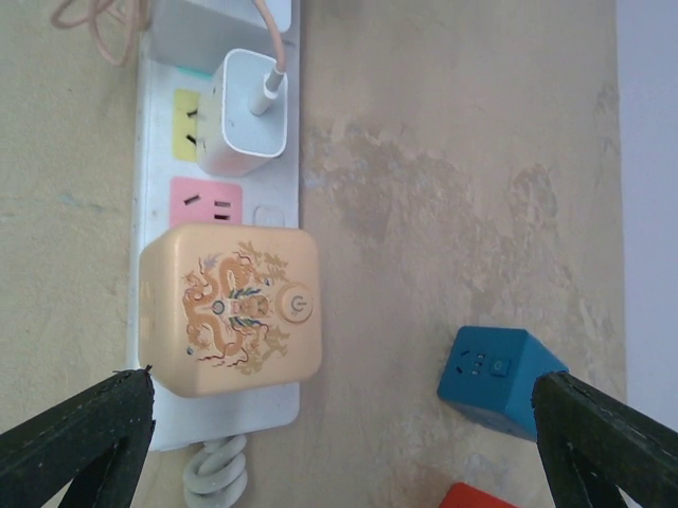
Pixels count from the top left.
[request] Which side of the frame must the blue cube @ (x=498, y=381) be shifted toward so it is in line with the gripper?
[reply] Left.
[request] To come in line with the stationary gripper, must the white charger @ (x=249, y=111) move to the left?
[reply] No.
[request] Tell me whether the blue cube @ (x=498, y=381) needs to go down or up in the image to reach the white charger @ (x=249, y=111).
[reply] Up.
